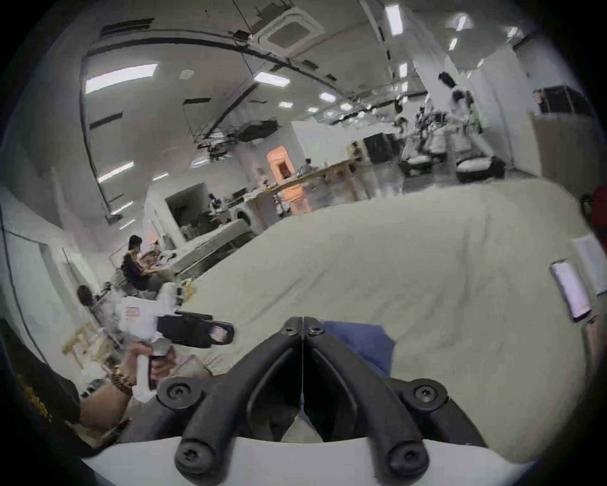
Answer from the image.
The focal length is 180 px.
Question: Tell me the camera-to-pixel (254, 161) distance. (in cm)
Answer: around 766.8 cm

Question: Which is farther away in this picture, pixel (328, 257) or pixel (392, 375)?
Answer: pixel (328, 257)

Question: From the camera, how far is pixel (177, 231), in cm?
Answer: around 580.9 cm

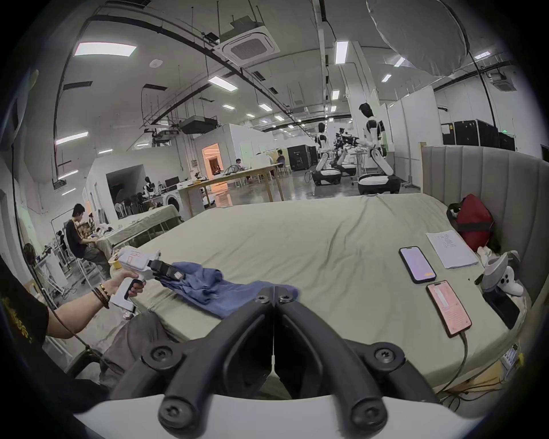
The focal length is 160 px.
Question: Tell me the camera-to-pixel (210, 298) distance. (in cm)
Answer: around 38.9 cm

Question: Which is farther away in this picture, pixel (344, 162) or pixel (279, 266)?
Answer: pixel (344, 162)

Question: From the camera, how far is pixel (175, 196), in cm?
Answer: around 264.8 cm

